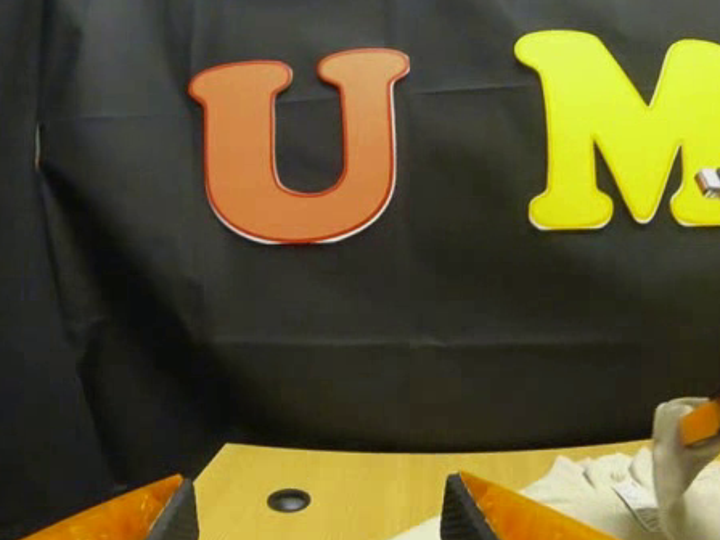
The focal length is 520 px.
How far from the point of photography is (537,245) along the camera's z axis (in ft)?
2.077

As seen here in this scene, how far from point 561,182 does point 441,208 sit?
0.163 metres

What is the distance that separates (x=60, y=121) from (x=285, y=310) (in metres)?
0.500

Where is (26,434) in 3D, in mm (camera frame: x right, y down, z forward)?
(-535, 305, 665)

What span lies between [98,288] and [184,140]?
304mm

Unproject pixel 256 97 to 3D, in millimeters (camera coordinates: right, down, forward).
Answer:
(-145, -281, 686)

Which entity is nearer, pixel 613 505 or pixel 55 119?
pixel 613 505

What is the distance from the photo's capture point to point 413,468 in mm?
645

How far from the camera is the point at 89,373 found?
30.02 inches

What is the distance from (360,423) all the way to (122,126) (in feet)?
2.017

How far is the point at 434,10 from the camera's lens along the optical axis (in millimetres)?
631

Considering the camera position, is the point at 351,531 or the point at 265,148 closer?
the point at 351,531

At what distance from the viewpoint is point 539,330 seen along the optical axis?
0.648m

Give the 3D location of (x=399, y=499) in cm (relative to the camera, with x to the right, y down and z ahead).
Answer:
(5.2, 31.6, 57.0)

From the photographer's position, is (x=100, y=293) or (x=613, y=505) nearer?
(x=613, y=505)

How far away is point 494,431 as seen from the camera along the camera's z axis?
0.675 m

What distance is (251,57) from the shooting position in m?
0.684

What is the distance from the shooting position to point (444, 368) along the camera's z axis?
675 millimetres

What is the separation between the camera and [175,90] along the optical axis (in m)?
0.703

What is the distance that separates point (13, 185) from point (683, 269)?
0.992m

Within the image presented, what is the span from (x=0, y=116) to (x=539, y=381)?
918 mm
